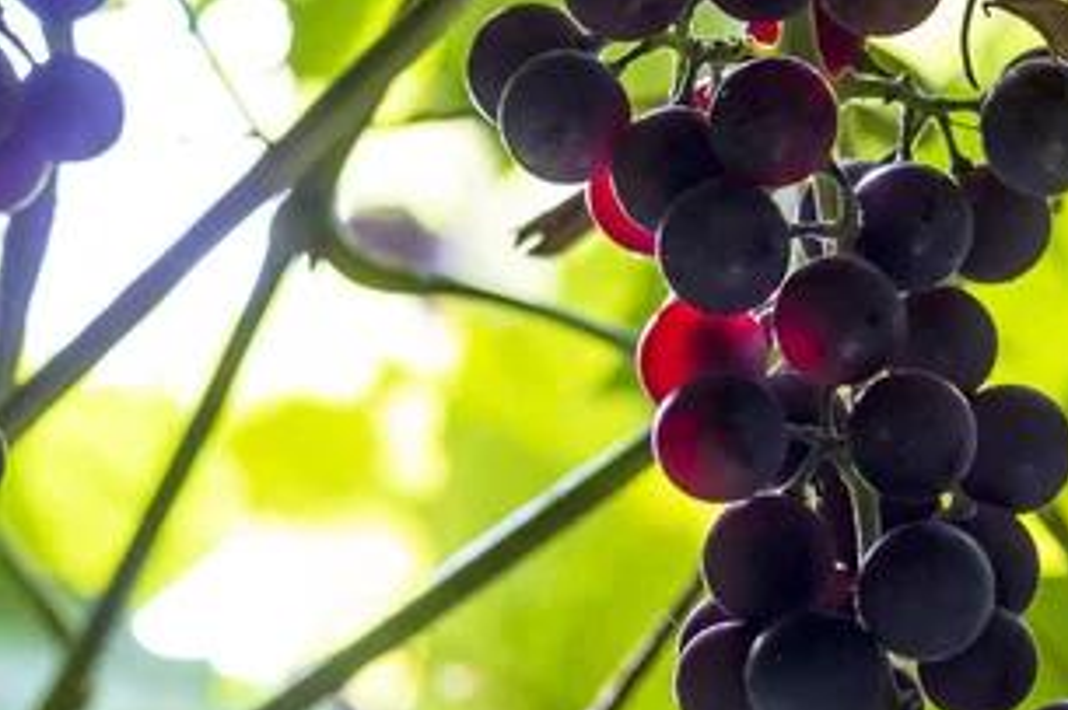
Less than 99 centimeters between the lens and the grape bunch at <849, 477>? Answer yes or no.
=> yes
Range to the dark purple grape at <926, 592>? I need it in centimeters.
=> 38.6 centimeters
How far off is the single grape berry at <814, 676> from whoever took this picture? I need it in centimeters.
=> 38.4 centimeters
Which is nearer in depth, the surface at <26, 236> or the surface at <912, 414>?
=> the surface at <912, 414>
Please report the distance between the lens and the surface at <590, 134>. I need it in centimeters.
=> 40.2 centimeters
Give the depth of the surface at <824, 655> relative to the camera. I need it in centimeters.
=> 38.5 centimeters
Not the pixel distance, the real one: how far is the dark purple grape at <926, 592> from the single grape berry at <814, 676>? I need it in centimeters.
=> 1.6 centimeters
